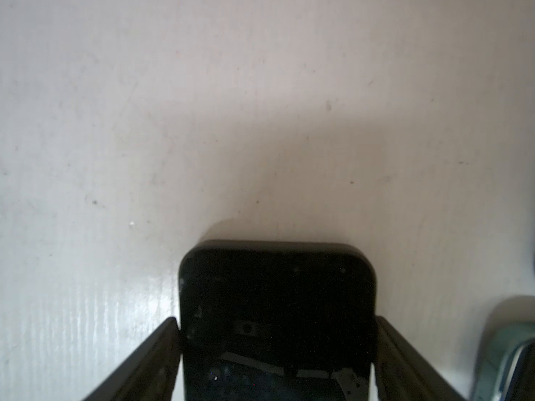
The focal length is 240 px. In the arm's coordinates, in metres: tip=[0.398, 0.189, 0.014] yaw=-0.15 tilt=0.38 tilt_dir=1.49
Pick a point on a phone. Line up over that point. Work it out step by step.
Phone: pixel (277, 278)
Where the gripper would land: (272, 330)
Gap right in the image: about 0.002 m
Gap up in the image: about 0.023 m
Image right, in the arm's axes = (cos(yaw), sin(yaw)) = (cos(-0.15), sin(-0.15)) = (0.989, -0.149)
Image up, in the arm's axes = (-sin(yaw), cos(yaw)) = (0.149, 0.989)
Move = gap right * image right + gap up * image up = 0.002 * (0.989, -0.149) + 0.023 * (0.149, 0.989) = (0.005, 0.022) m
New position = tip + move = (0.398, 0.189) + (0.005, 0.022) = (0.403, 0.211) m
Distance to move = sqrt(0.005^2 + 0.022^2) = 0.023 m
Lined up before the move (within 0.02 m)? 0.023 >= 0.02, so no
